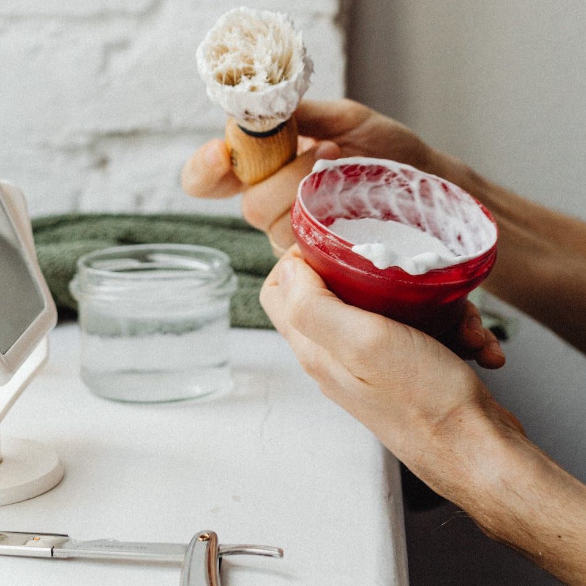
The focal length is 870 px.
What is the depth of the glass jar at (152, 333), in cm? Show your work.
Opposite edges: (69, 287), (236, 287)
True span ≈ 13.0 cm
Span in pixels = 236 - 69 = 167 px
Distance from the camera = focal length · true span / span in pixels = 870 · 13.0 / 167 = 67.7 cm
